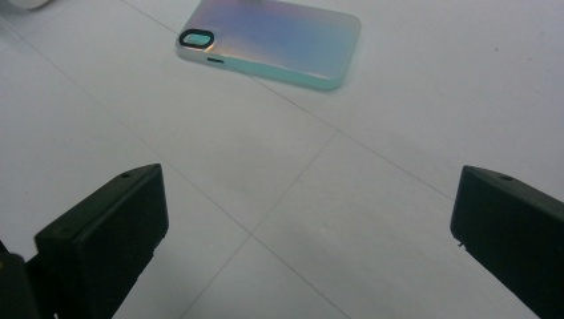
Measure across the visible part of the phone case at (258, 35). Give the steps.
Actual size ~ 14.6 cm
Edge pixels: (188, 20), (352, 56)
Apparent size = sqrt((352 - 188)**2 + (56 - 20)**2) = 168 px
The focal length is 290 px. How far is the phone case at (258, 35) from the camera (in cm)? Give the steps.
Distance = focal length * actual size / apparent size = 290 * 14.6 / 168 = 25.2 cm
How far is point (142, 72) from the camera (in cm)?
24.6
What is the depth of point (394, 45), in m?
0.232
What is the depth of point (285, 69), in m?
0.222
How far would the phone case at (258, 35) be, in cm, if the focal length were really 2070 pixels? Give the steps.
Distance = focal length * actual size / apparent size = 2070 * 14.6 / 168 = 179.9 cm
